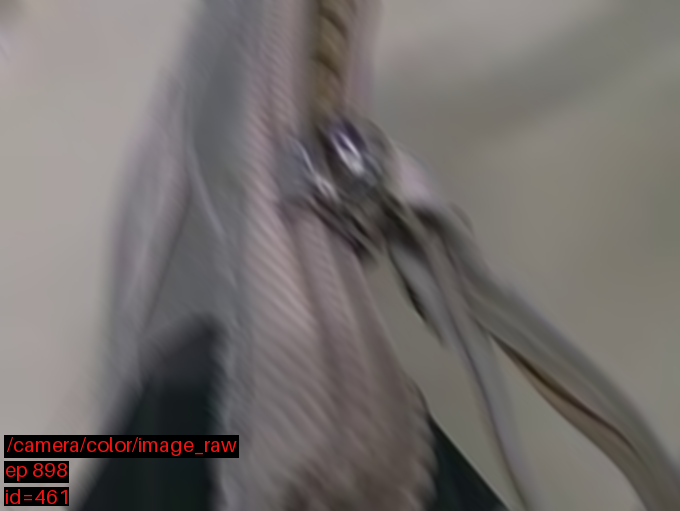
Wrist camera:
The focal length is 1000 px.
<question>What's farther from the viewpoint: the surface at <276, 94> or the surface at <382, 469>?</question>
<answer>the surface at <276, 94></answer>
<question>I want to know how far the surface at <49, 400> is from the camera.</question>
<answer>277 millimetres</answer>
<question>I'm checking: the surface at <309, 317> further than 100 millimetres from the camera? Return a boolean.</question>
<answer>false</answer>
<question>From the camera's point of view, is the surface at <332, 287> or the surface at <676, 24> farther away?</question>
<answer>the surface at <676, 24></answer>
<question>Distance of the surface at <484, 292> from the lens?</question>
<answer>90 millimetres</answer>
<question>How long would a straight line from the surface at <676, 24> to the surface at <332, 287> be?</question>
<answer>197 millimetres</answer>
